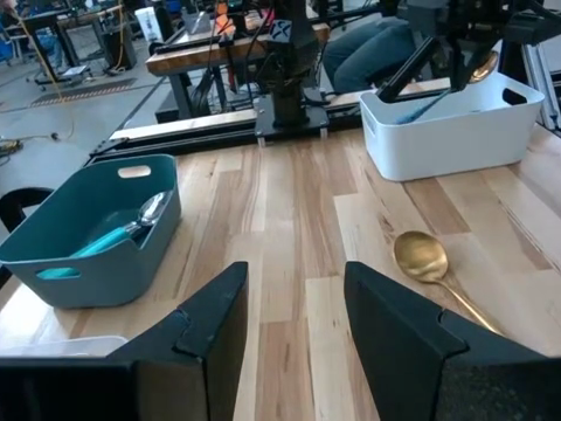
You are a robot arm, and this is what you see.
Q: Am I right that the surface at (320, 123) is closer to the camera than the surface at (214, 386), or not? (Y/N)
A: N
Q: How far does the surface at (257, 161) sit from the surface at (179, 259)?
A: 0.232 metres
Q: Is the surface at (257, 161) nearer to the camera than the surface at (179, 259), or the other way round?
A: The surface at (179, 259)
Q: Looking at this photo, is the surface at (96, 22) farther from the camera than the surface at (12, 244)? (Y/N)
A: Y
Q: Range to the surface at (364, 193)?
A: 0.486 metres
